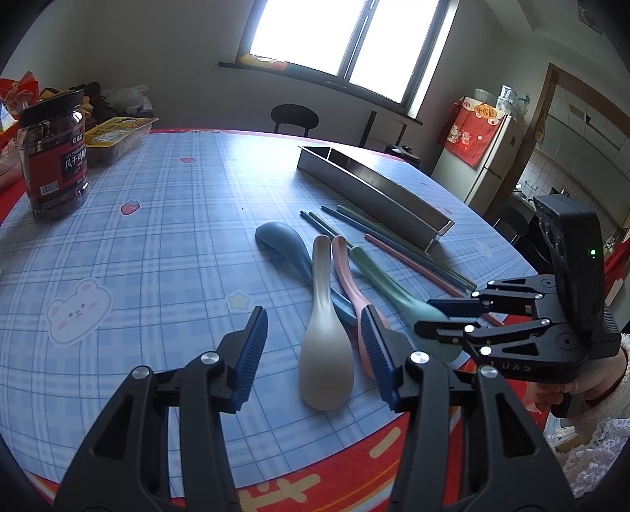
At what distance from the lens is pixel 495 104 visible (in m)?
1.276

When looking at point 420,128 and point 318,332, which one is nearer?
point 318,332

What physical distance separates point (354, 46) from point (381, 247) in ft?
5.281

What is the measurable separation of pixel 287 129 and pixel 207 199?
45.39 inches

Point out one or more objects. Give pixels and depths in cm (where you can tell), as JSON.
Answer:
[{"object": "chair", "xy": [293, 116], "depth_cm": 108.6}, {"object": "dark snack jar", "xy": [53, 158]}]

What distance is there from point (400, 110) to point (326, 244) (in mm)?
1899

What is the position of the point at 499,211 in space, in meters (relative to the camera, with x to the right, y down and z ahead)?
(1.154, -0.257, 1.186)

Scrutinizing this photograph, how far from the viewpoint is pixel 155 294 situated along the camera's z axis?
0.152 meters

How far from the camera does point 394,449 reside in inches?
4.45

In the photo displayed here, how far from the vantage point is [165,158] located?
325mm

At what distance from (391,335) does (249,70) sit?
52.81 inches

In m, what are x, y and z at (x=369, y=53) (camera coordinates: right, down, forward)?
(0.378, -1.384, 1.238)

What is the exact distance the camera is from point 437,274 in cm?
29.0

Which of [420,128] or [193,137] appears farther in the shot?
[420,128]

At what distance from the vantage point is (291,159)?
45.2cm

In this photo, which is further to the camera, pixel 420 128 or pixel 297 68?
pixel 420 128

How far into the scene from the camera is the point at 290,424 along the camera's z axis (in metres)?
0.116

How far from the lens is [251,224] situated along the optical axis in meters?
0.253
